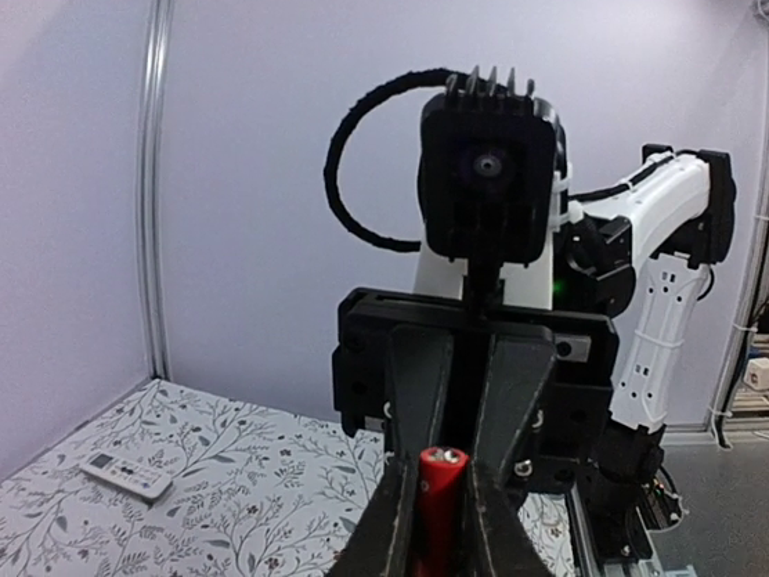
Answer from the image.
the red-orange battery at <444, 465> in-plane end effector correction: Right 0.1 centimeters and up 0.9 centimeters
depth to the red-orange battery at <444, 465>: 8.7 centimeters
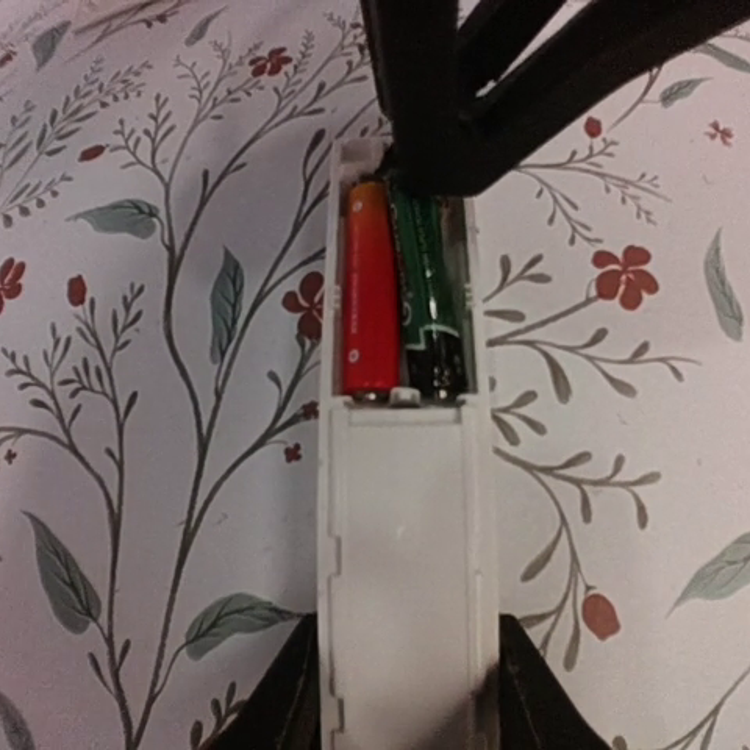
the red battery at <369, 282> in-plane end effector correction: Left 0.7 centimeters and up 6.0 centimeters
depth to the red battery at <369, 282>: 9.4 centimeters
